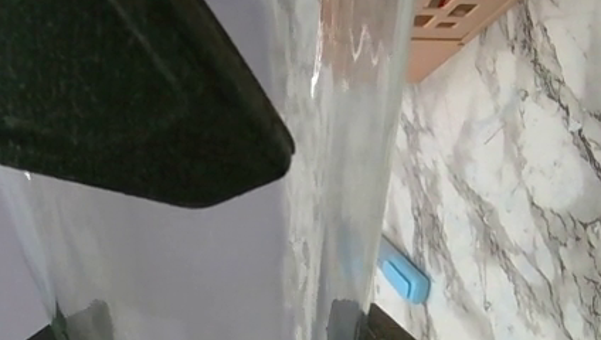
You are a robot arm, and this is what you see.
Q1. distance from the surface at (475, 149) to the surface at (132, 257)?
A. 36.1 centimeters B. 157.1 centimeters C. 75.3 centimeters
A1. A. 36.1 centimeters

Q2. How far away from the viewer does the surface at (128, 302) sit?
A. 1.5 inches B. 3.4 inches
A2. B. 3.4 inches

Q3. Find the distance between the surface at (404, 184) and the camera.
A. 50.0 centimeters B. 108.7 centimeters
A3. A. 50.0 centimeters

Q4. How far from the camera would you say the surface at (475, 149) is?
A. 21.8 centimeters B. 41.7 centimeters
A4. B. 41.7 centimeters

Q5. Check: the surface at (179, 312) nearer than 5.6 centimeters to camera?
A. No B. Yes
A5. A. No

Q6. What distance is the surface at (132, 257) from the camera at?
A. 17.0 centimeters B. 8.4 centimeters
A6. B. 8.4 centimeters

